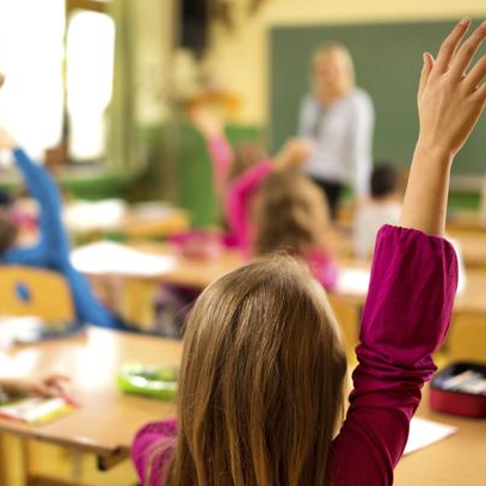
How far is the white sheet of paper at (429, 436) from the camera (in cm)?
153.1
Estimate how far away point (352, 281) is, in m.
3.05
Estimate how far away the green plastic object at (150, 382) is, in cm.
178.7
